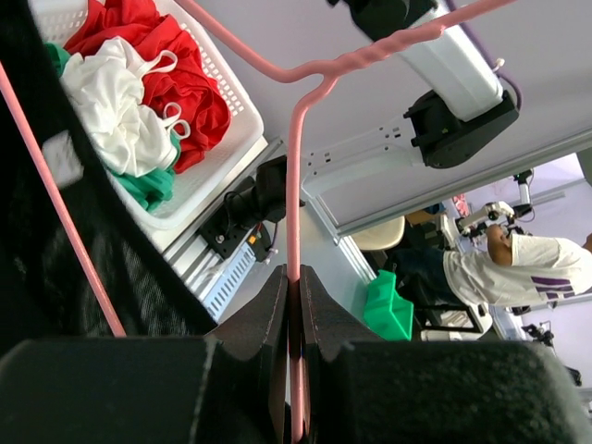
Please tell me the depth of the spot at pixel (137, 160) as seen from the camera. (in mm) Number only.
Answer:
418
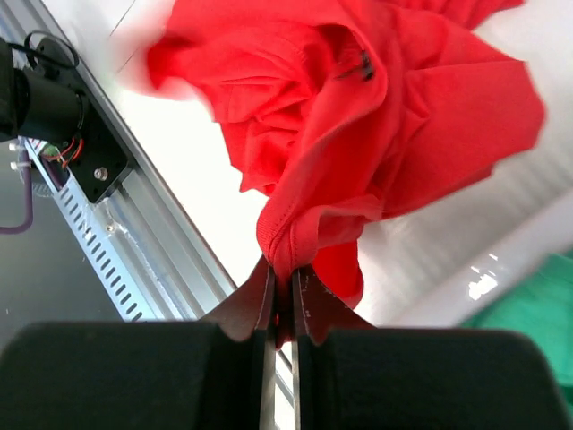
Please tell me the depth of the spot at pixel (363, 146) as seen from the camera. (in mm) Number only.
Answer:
195
